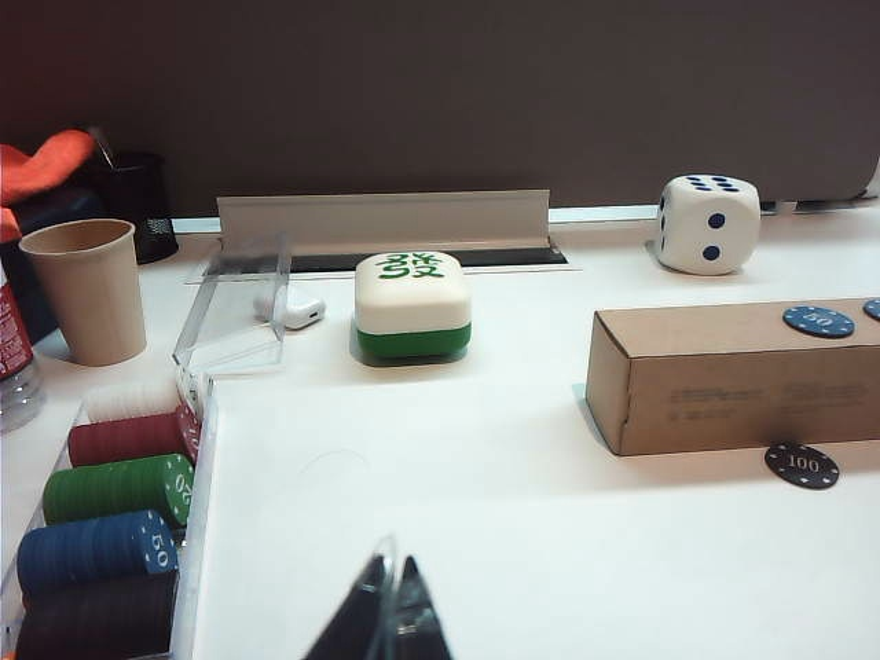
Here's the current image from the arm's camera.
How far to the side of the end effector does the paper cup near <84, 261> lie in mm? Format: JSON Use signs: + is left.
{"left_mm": 249}
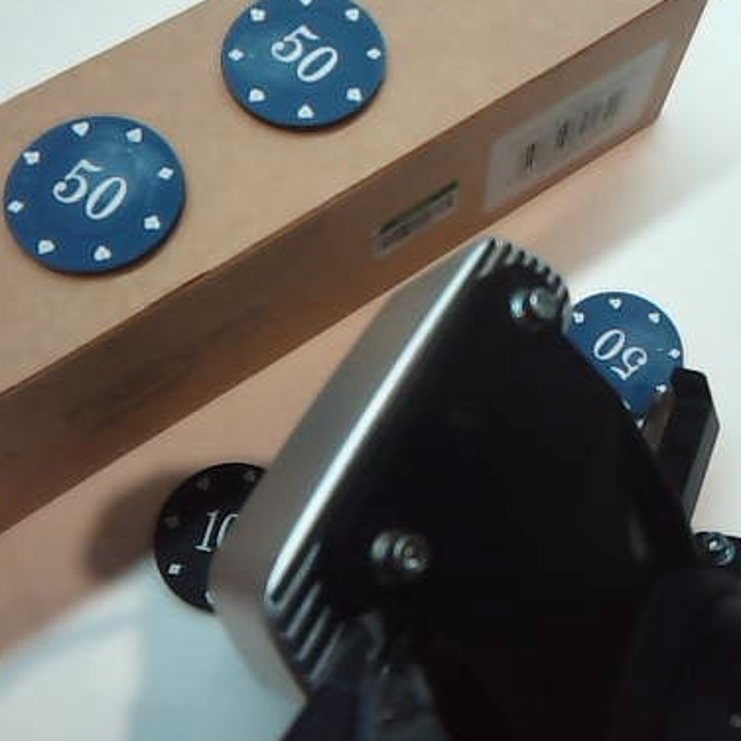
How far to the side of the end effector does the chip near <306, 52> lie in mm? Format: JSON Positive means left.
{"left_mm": 29}
